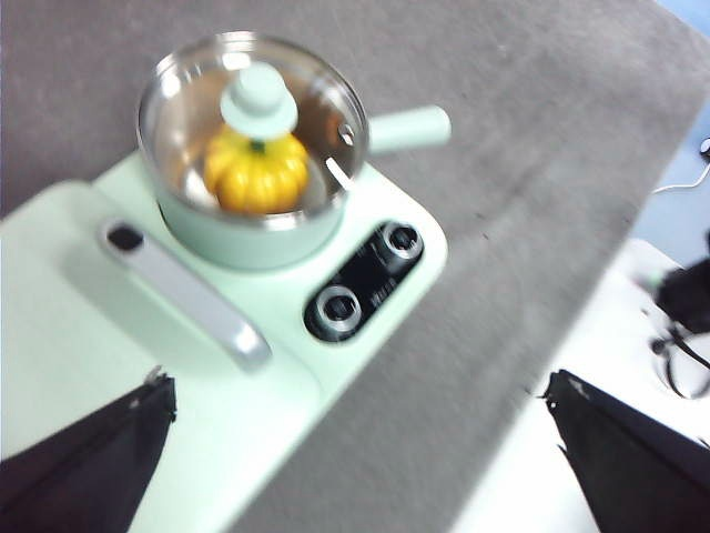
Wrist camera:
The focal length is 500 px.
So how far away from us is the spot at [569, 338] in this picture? 0.505 m.
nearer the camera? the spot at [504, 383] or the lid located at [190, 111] The lid located at [190, 111].
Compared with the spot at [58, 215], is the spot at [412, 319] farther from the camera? Yes.
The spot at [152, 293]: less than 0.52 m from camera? Yes.
